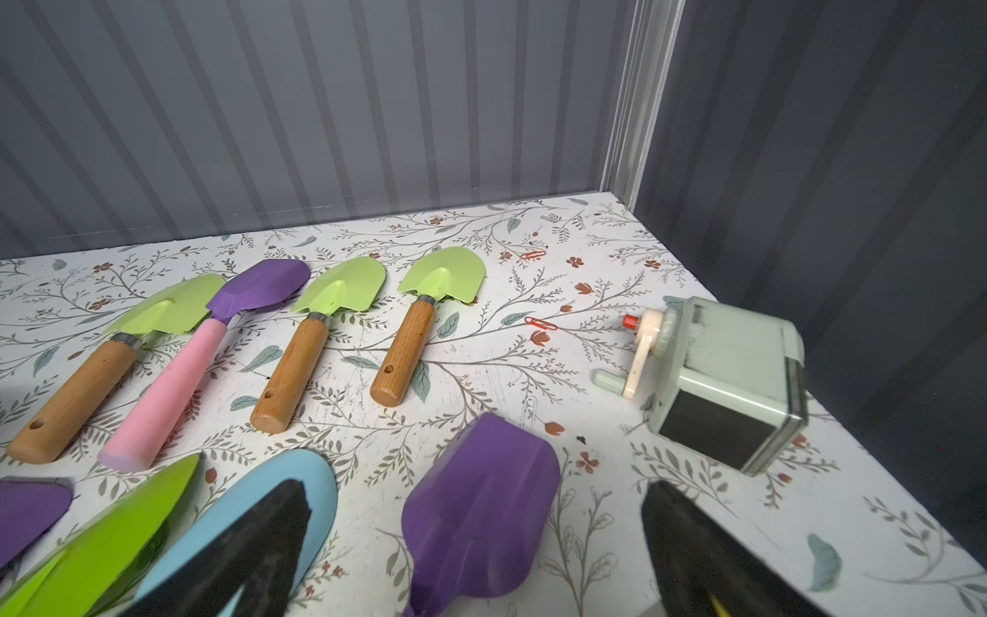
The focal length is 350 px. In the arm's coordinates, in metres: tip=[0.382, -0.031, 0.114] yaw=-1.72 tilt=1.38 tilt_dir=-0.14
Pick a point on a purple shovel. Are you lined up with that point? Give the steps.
Purple shovel: at (474, 515)
Going straight down, the gripper lands at: (484, 596)
Gap right in the image ≈ -0.004 m
Gap up in the image ≈ 0.028 m
Image right, in the arm's axes = (cos(yaw), sin(yaw)) = (cos(-1.72), sin(-1.72)) = (-0.149, -0.989)
Image up, in the arm's axes = (-sin(yaw), cos(yaw)) = (0.989, -0.149)
Move = gap right · image right + gap up · image up = -0.004 · (-0.149, -0.989) + 0.028 · (0.989, -0.149) = (0.028, 0.000) m
Target = tip + move = (0.382, -0.031) + (0.028, 0.000) = (0.410, -0.031) m
Distance to move = √(0.028² + 0.000²) = 0.028 m
Lined up (within 0.02 m)? 0.028 ≥ 0.02, so no
